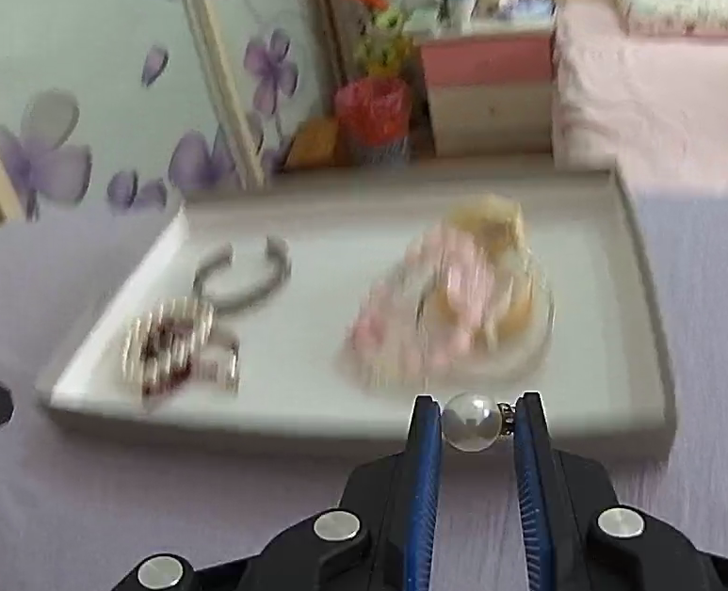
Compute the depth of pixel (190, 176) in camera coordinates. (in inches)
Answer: 57.0 in
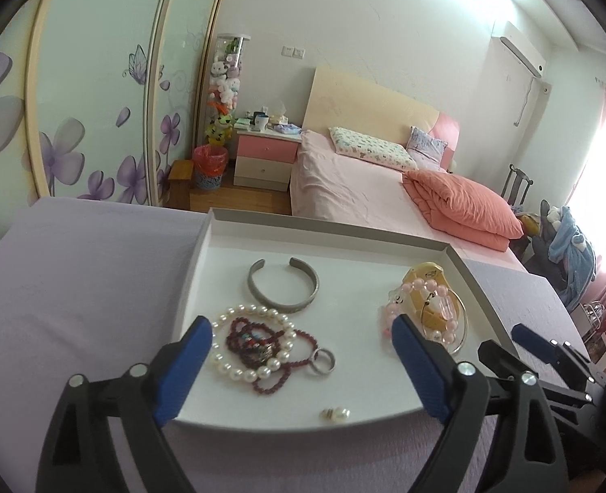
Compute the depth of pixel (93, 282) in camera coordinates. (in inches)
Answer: 6.9 in
